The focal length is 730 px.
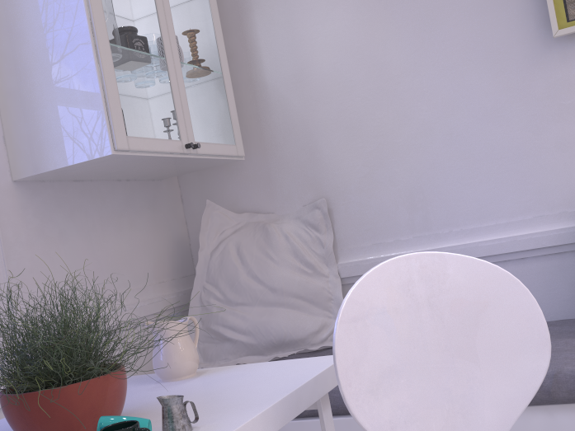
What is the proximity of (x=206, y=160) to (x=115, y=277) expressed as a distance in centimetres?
53

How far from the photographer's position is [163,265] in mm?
2878

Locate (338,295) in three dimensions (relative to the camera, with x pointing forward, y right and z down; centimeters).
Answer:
(275, 19, 30)

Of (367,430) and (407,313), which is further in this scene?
(407,313)

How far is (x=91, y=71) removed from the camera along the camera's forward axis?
6.84 feet

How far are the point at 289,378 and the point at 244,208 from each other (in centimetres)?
149

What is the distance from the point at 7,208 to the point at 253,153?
1059 mm

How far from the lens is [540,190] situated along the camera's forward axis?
2511 millimetres

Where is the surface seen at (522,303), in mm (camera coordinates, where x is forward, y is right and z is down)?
(1389, 445, 167)

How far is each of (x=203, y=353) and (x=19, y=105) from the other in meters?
1.12

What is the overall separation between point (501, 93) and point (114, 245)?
1.46 meters

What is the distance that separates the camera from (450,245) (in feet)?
8.62

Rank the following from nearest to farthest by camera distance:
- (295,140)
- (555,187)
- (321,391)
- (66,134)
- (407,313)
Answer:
(407,313)
(321,391)
(66,134)
(555,187)
(295,140)

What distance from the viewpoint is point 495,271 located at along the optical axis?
1.40 meters

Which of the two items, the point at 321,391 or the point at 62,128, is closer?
the point at 321,391

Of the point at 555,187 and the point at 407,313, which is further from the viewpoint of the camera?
the point at 555,187

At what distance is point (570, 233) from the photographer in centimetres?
246

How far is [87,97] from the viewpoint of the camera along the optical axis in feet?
6.87

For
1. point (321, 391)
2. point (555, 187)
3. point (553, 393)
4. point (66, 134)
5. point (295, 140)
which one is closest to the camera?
point (321, 391)

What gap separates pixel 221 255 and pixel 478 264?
1525 mm

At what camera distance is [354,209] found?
2.78 meters

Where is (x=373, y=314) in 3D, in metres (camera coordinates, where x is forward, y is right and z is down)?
(1.32, 0.15, 0.18)

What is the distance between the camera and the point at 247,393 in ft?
4.81
